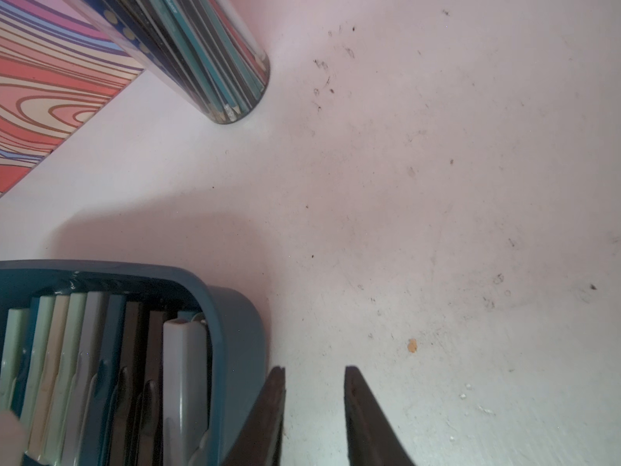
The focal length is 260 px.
- Could you estimate how far the surface at (465, 136) is from the camera? (in centimeters)
- About 17.3 cm from the camera.
- I want to know how far the surface at (330, 289) is from the camera. (in centimeters)
- Looks like 19.2 cm.
- Which is more close to camera, the surface at (82, 209) or the surface at (145, 29)?
- Should be the surface at (145, 29).
- What depth would a depth sensor at the camera report for the surface at (32, 53)? (in centimeters)
- About 32.7 cm from the camera.
- Which object has the greater depth, the surface at (397, 82) or the surface at (490, 175)?
- The surface at (397, 82) is the more distant one.
- How far apart are the surface at (330, 289) and the surface at (397, 82) in real space, point to point? (in centimeters)
- approx 15.6 cm
